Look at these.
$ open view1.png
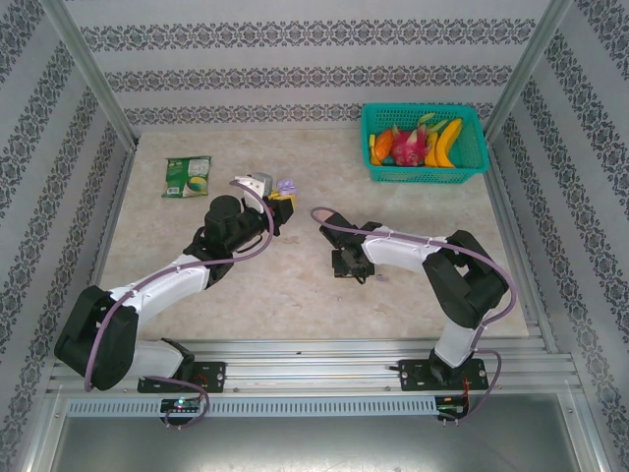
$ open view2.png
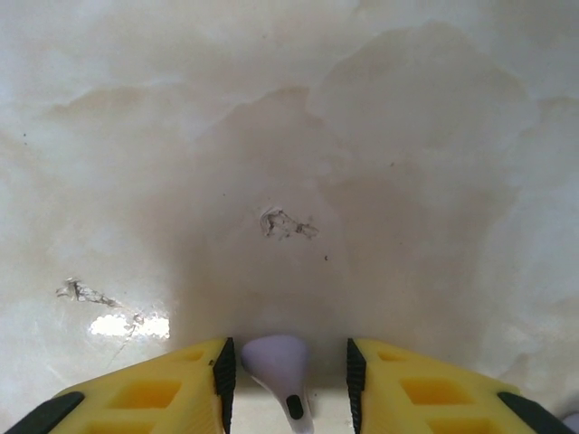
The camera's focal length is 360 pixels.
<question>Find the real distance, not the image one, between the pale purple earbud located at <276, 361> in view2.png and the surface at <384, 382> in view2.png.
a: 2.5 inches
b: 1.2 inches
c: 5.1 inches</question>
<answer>b</answer>
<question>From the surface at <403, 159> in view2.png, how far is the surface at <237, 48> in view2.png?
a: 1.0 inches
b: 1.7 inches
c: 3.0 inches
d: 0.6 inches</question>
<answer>b</answer>
